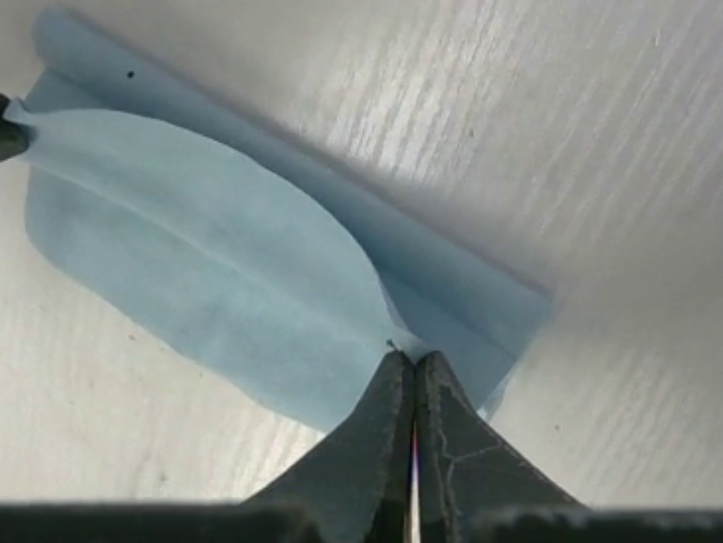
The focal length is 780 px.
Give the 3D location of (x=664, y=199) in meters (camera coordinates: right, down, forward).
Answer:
(0.058, -0.014, 0.143)

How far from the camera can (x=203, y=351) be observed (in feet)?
0.673

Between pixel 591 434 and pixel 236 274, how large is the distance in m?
0.091

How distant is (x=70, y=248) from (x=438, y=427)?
14.5 cm

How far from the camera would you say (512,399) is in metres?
0.172

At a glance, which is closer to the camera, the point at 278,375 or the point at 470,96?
the point at 470,96

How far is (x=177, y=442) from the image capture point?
8.85 inches

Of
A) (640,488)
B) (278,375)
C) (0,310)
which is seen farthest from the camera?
(0,310)

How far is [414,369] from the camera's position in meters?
0.134

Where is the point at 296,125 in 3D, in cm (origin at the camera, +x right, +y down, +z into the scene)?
(-1.4, -3.2, 17.3)

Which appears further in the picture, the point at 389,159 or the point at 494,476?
the point at 389,159

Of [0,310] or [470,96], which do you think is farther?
[0,310]

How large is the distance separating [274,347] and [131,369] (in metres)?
0.052

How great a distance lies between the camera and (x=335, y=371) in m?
0.188

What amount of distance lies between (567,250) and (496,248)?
15 millimetres

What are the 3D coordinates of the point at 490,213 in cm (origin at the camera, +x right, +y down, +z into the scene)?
(2.7, -1.2, 16.0)

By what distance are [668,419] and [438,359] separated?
0.057 m

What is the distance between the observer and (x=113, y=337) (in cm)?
22.1

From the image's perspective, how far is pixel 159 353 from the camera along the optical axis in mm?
216

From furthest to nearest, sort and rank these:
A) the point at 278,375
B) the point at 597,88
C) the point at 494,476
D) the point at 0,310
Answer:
the point at 0,310 → the point at 278,375 → the point at 597,88 → the point at 494,476

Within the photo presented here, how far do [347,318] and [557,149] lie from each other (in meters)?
0.062

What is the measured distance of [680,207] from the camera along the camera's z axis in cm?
14.2

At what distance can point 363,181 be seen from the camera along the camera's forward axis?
0.559ft
